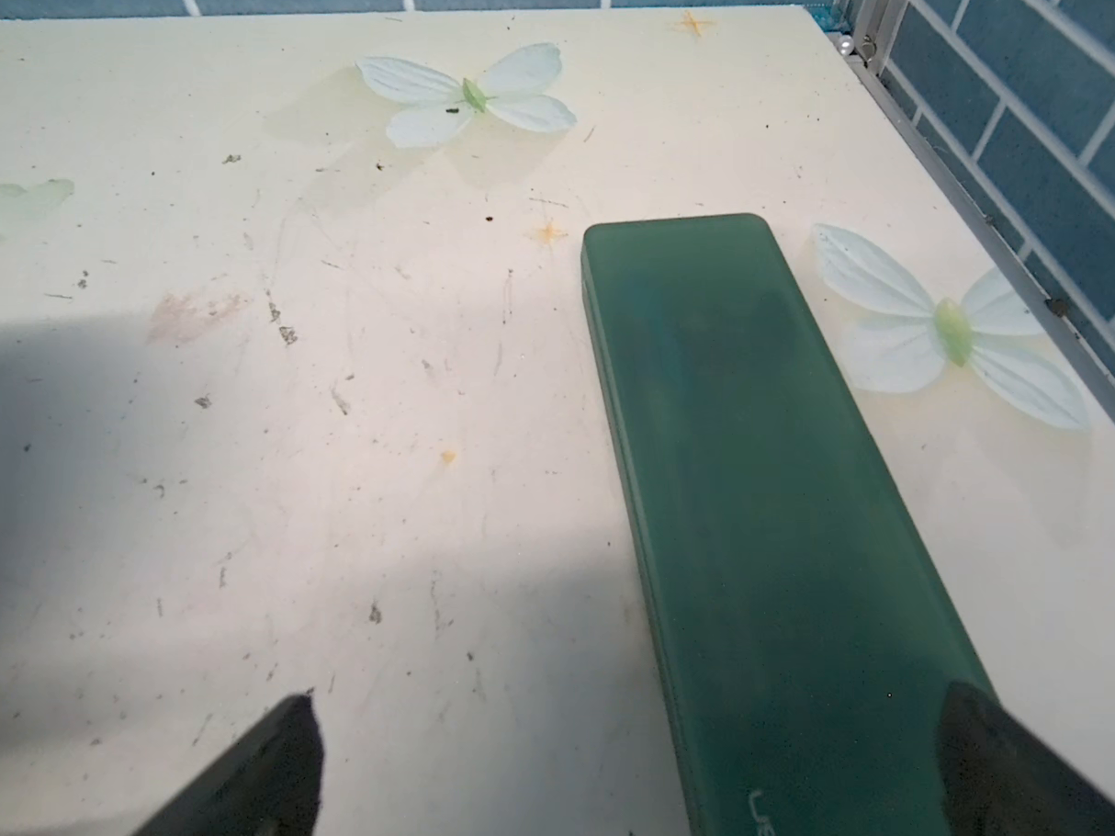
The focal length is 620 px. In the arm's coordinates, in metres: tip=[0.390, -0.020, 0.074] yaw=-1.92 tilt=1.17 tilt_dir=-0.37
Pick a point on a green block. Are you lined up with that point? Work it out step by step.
Green block: pixel (753, 502)
Where the gripper would land if lowered vertically: (599, 786)
Offset right in the image ≈ 0.042 m
Offset up in the image ≈ 0.058 m
Image right, in the arm's axes = (cos(yaw), sin(yaw)) = (cos(-1.92), sin(-1.92)) = (-0.342, -0.940)
Image up, in the arm's axes = (-sin(yaw), cos(yaw)) = (0.940, -0.342)
Move = offset right × image right + offset up × image up = 0.042 × (-0.342, -0.940) + 0.058 × (0.940, -0.342) = (0.040, -0.059) m
Target = tip + move = (0.390, -0.020) + (0.040, -0.059) = (0.430, -0.079) m
Distance to move = √(0.040² + (-0.059)²) = 0.071 m
Lined up (within 0.02 m)? 0.071 ≥ 0.02, so no
